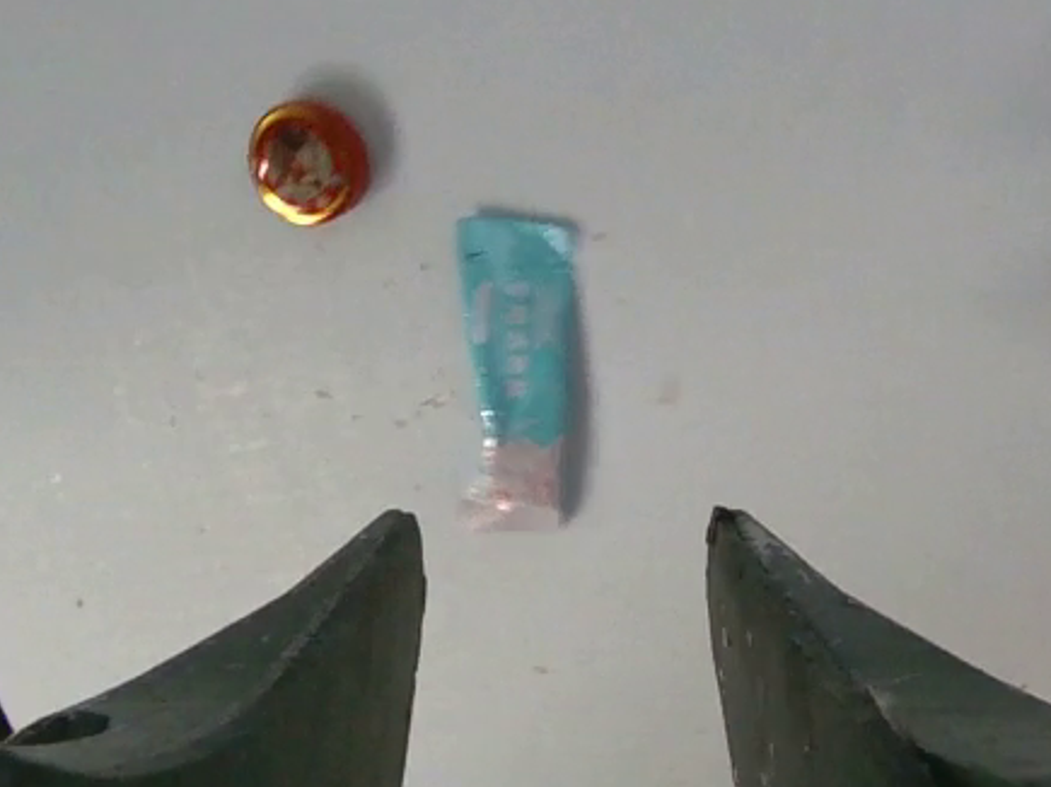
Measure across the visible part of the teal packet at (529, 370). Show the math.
Actual size ~ 2.0 cm
Opposite edges: (474, 370), (568, 370)
Size in the image = 568 - 474 = 94 px
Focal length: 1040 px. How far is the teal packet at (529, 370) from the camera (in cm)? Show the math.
Distance = focal length * actual size / size in the image = 1040 * 2.0 / 94 = 22.1 cm
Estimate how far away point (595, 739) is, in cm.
26.4
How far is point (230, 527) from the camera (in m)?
0.273
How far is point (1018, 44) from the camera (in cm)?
17.7
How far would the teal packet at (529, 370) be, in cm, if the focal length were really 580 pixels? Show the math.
Distance = focal length * actual size / size in the image = 580 * 2.0 / 94 = 12.3 cm
